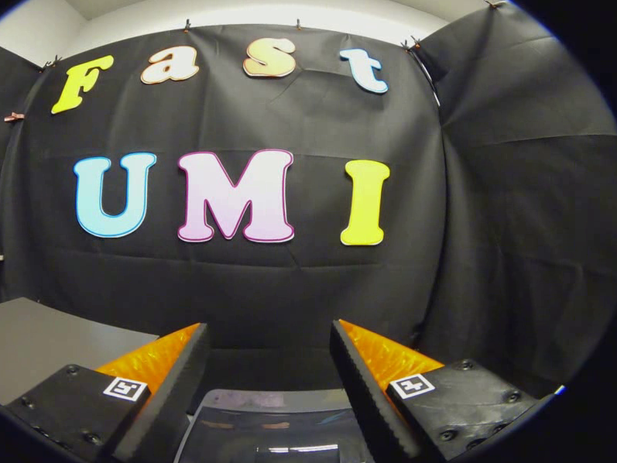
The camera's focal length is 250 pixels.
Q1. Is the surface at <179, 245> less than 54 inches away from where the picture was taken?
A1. yes

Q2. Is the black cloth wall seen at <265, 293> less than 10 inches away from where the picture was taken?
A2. no

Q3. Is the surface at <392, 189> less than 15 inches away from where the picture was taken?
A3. no

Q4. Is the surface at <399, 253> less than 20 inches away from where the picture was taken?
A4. no

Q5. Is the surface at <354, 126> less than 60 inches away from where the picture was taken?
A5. yes

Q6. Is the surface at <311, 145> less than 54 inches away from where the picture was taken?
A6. yes

